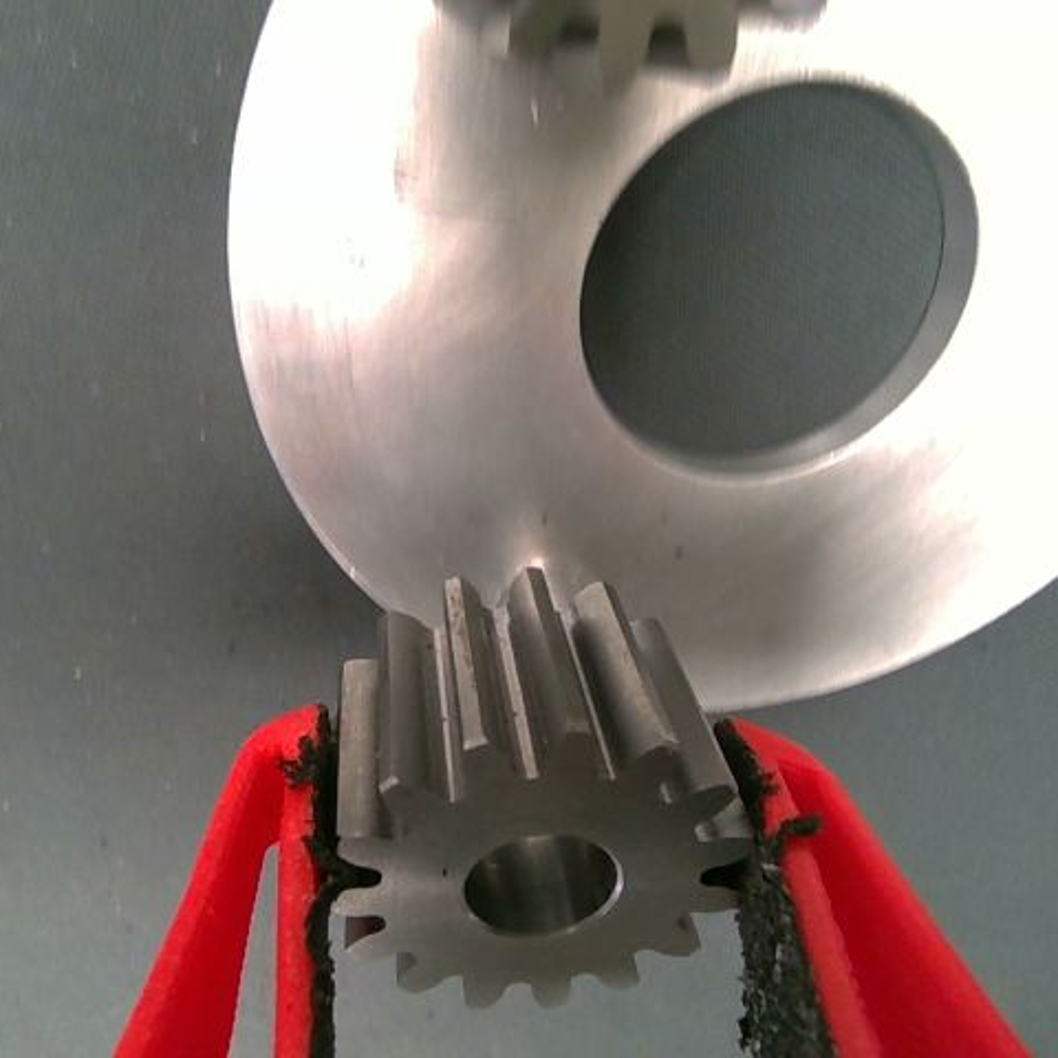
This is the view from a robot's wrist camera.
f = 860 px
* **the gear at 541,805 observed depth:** 7.7 cm
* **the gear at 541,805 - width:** 3.6 cm
